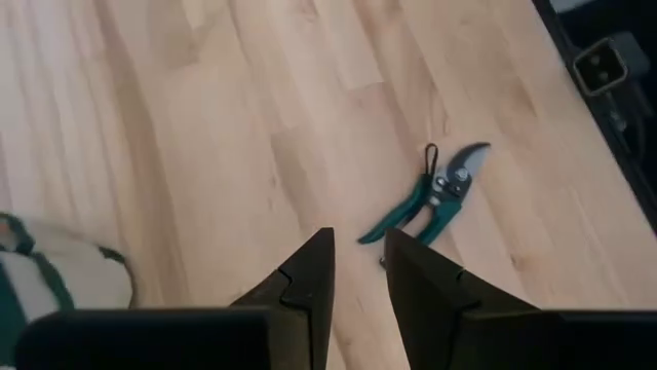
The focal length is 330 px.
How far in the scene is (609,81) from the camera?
0.327 meters

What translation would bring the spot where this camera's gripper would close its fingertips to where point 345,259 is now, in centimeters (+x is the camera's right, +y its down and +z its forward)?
(0.3, 4.9, 20.9)

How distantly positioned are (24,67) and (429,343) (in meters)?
0.474

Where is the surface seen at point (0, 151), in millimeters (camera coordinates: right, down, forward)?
(-332, -37, 331)

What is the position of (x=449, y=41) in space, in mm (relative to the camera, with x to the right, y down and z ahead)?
(132, -164, 371)

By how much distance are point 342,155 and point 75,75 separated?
0.297 metres

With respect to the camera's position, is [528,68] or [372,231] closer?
[372,231]

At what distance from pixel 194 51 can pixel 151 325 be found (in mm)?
385

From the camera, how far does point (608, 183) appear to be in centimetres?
34.3

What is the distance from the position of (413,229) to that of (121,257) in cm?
28.0

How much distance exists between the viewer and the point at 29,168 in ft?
1.077

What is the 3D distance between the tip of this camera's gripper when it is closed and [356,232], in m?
0.216

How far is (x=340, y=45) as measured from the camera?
14.40 inches

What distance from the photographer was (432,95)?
0.357m

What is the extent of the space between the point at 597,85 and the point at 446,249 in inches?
9.15

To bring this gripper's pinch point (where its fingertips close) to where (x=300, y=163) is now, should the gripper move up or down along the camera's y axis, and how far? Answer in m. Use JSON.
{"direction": "up", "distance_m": 0.043}

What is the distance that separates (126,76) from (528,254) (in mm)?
452

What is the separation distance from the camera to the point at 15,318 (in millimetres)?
181

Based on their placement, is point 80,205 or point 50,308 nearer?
point 50,308

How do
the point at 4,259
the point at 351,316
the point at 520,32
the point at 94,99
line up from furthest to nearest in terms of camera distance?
the point at 520,32 > the point at 94,99 > the point at 351,316 > the point at 4,259

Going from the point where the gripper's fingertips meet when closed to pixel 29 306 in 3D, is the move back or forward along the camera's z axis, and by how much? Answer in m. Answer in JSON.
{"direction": "forward", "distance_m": 0.079}

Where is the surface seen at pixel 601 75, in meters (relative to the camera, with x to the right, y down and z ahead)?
(0.273, -0.114, 0.333)

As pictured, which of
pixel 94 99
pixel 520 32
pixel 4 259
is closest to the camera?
pixel 4 259

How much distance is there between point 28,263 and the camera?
200mm

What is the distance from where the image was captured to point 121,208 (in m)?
0.323

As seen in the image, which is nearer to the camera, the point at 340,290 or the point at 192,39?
the point at 340,290

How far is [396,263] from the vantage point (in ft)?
0.301
